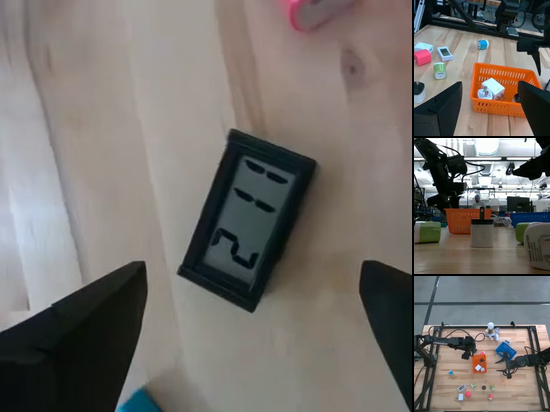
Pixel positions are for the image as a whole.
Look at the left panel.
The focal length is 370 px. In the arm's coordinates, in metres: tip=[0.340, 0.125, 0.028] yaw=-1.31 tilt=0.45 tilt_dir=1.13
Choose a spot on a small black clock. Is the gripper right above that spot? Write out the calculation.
Small black clock: pixel (246, 220)
Where the gripper would land: (279, 255)
Gap right in the image ≈ -0.012 m
Gap up in the image ≈ 0.013 m
Image right, in the arm's axes = (cos(yaw), sin(yaw)) = (cos(-1.31), sin(-1.31)) = (0.258, -0.966)
Image up, in the arm's axes = (-sin(yaw), cos(yaw)) = (0.966, 0.258)
Move = gap right × image right + gap up × image up = -0.012 × (0.258, -0.966) + 0.013 × (0.966, 0.258) = (0.009, 0.015) m
Goal = tip + move = (0.340, 0.125) + (0.009, 0.015) = (0.349, 0.140) m
Distance to move = √(0.009² + 0.015²) = 0.017 m
Lined up (within 0.02 m)? 0.017 < 0.02, so yes
